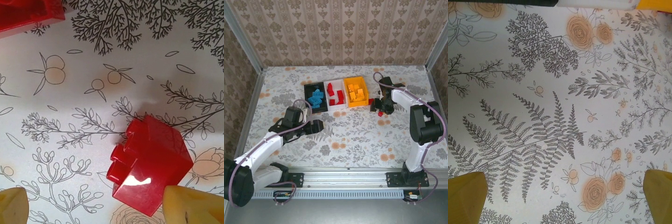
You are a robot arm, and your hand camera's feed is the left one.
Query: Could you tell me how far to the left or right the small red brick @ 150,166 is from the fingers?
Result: It's 0.022 m right.
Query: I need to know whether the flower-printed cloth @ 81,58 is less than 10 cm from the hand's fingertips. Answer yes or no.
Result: yes
